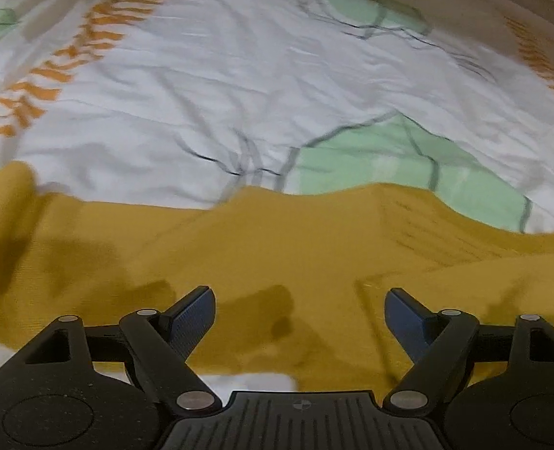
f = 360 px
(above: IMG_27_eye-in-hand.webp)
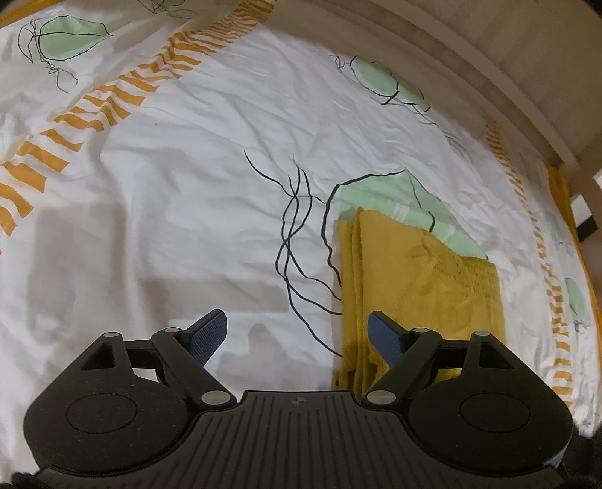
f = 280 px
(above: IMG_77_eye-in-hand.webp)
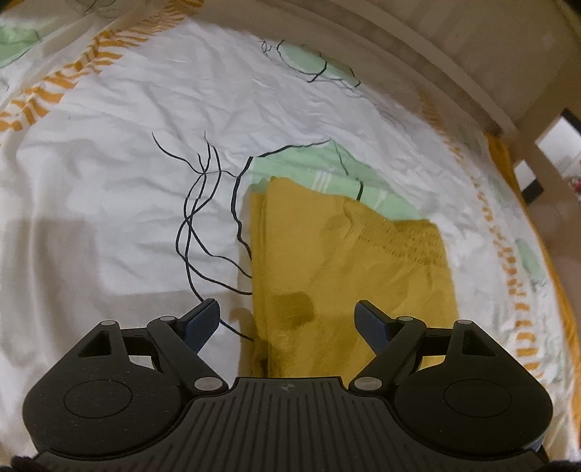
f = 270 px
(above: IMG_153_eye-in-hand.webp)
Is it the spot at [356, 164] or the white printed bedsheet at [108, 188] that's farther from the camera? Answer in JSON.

{"answer": "spot at [356, 164]"}

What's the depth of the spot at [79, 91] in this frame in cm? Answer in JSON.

{"answer_cm": 22.4}

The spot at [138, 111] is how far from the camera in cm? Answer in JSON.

{"answer_cm": 24.6}

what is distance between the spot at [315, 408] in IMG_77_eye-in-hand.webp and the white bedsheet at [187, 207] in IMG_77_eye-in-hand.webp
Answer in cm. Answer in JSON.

{"answer_cm": 20.6}

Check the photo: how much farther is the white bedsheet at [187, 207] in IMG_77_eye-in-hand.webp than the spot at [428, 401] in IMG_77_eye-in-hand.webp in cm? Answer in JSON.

{"answer_cm": 16.7}

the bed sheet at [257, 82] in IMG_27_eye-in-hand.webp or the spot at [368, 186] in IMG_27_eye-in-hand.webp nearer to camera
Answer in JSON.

{"answer": "spot at [368, 186] in IMG_27_eye-in-hand.webp"}

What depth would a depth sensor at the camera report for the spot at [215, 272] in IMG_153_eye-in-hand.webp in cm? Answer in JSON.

{"answer_cm": 19.2}

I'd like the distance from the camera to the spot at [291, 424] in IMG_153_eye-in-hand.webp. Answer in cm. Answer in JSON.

{"answer_cm": 4.8}

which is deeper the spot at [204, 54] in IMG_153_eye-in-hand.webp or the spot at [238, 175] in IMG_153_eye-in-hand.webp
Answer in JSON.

{"answer": "spot at [204, 54] in IMG_153_eye-in-hand.webp"}

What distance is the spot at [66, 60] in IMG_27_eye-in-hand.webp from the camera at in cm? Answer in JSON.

{"answer_cm": 36.4}

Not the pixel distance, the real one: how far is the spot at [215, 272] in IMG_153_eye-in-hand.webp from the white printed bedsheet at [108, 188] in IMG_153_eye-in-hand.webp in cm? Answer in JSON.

{"answer_cm": 11.6}

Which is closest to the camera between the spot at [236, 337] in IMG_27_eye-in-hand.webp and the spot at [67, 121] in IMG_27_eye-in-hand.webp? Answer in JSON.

{"answer": "spot at [236, 337] in IMG_27_eye-in-hand.webp"}

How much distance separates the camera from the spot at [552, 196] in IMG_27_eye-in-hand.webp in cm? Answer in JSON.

{"answer_cm": 31.9}

